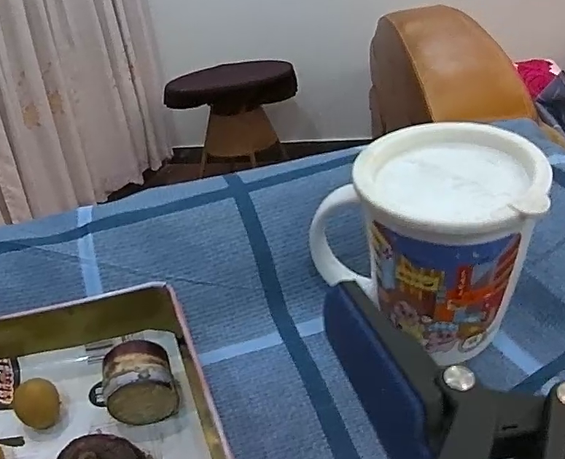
depth at the spot at (106, 69) (m):
1.87
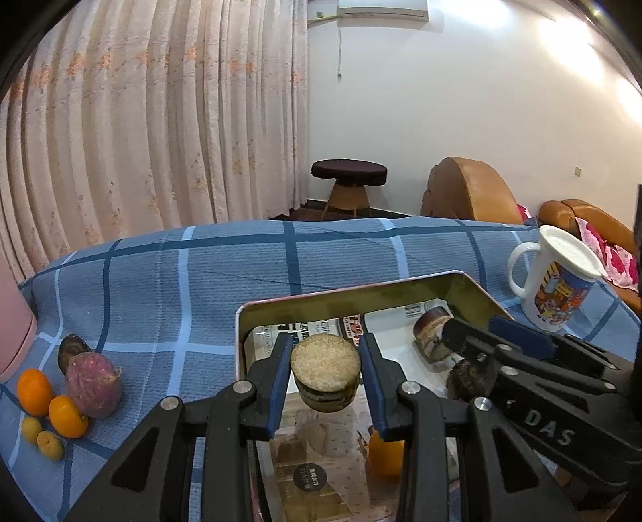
depth at the spot at (211, 246) (m):
0.22
